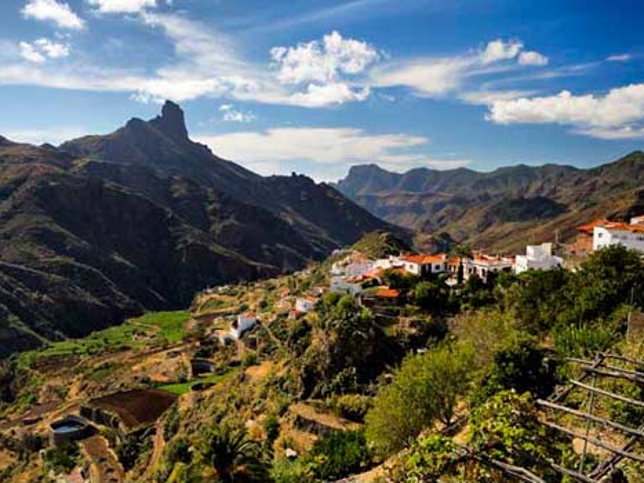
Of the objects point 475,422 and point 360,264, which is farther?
point 360,264

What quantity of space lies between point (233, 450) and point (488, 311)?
1853cm

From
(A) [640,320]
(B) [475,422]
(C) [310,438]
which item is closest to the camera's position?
(B) [475,422]

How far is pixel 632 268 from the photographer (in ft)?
83.0

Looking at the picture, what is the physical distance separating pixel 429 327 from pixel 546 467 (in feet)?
109

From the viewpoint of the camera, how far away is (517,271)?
1850 inches

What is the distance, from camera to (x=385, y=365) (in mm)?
36683

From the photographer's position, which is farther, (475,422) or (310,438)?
(310,438)

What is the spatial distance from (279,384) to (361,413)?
9467 mm

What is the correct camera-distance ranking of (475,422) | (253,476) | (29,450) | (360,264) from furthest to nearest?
(360,264)
(29,450)
(253,476)
(475,422)

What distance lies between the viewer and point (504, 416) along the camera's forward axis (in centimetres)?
656

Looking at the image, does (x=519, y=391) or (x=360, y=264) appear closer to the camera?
(x=519, y=391)

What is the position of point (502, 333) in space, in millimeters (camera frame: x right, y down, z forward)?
(8932, 4536, 26732)

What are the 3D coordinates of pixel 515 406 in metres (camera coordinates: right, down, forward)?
(2.53, 2.16, 7.08)

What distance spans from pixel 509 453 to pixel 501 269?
42.9m

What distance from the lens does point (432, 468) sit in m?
6.25

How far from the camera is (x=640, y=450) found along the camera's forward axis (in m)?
9.98

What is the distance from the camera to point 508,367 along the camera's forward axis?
2073cm

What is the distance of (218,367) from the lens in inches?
2464

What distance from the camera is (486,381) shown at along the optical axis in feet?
70.7

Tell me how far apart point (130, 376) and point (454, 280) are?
1591 inches

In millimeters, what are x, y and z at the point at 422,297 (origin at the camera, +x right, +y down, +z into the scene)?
(7631, 4229, 41242)

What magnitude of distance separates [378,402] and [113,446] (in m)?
32.2
